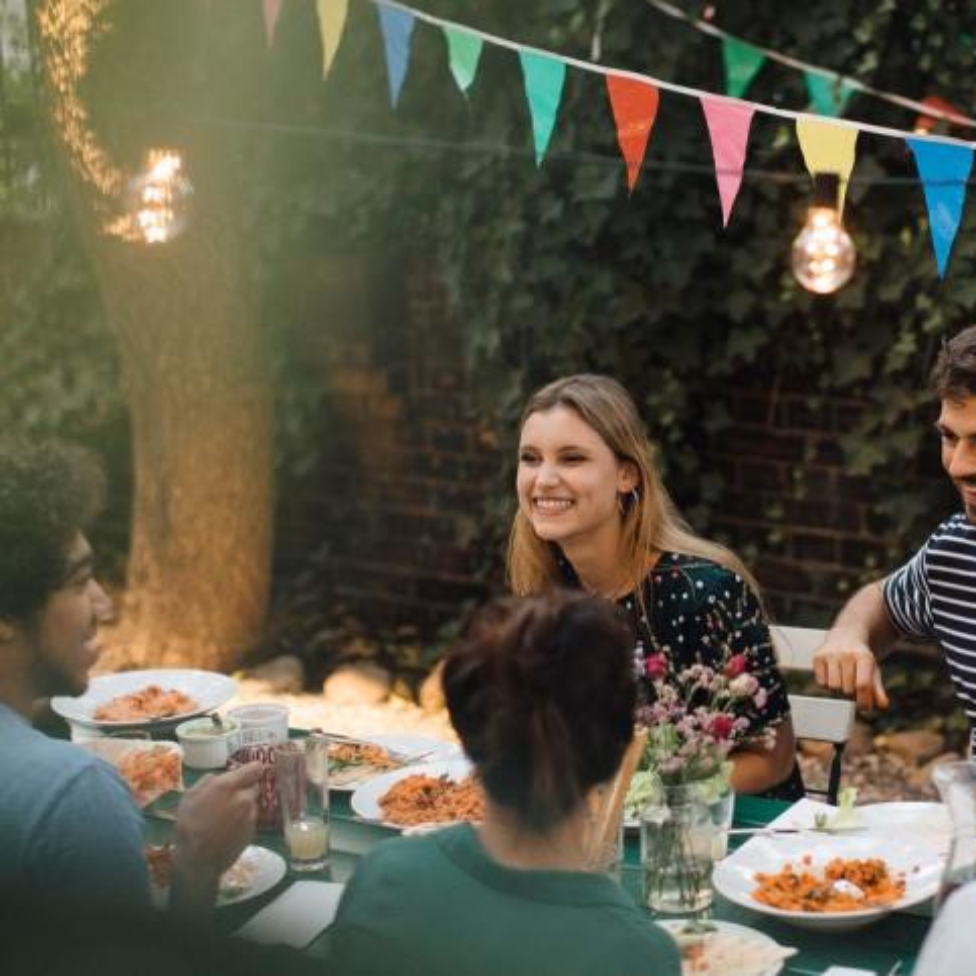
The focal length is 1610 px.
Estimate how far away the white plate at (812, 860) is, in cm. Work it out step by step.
Opposite edges: (713, 874), (937, 890)
Actual span: about 32.7 cm
Span in the image = sqrt((937 - 713)^2 + (890 - 874)^2) = 225 px
Distance = focal length * actual span / span in the image = 1610 * 32.7 / 225 = 234.0 cm
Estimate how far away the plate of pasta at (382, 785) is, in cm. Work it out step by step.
Opposite edges: (350, 808), (476, 785)
Actual span: about 20.4 cm
Span in the image = sqrt((476 - 350)^2 + (808 - 785)^2) = 128 px
Distance = focal length * actual span / span in the image = 1610 * 20.4 / 128 = 256.6 cm
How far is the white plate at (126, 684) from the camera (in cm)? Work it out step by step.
Opposite edges: (51, 706), (237, 690)
Actual span: about 36.2 cm
Span in the image = sqrt((237 - 51)^2 + (706 - 690)^2) = 187 px
Distance = focal length * actual span / span in the image = 1610 * 36.2 / 187 = 311.7 cm
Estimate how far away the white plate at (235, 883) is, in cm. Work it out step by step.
Opposite edges: (151, 875), (287, 873)
Actual span: about 19.3 cm
Span in the image = sqrt((287 - 151)^2 + (875 - 873)^2) = 136 px
Distance = focal length * actual span / span in the image = 1610 * 19.3 / 136 = 228.5 cm
